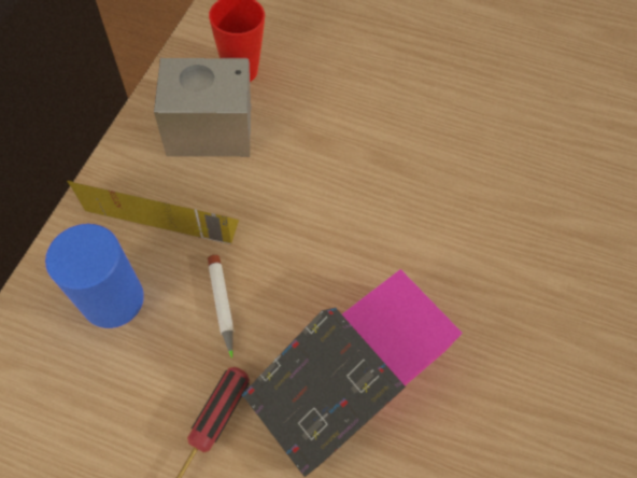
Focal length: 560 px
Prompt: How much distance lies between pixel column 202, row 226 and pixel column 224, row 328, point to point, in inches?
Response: 3.5

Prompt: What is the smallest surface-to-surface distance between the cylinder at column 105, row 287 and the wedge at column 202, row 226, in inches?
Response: 1.9

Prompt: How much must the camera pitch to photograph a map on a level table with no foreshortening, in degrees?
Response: 29

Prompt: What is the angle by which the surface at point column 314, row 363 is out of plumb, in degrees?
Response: 51

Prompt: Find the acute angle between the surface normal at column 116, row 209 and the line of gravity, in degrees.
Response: 90

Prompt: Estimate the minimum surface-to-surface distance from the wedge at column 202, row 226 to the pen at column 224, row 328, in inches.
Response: 0.6

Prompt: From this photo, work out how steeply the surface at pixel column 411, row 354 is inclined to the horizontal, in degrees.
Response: 0

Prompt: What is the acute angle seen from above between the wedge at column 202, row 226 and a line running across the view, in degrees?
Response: 12

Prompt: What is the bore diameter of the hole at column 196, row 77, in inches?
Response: 1.2

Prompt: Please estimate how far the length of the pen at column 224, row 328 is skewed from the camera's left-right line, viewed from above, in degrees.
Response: 76

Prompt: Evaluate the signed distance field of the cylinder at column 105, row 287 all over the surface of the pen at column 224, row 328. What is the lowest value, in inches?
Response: 2.2

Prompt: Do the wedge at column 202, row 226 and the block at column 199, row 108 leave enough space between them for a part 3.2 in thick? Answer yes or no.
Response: No

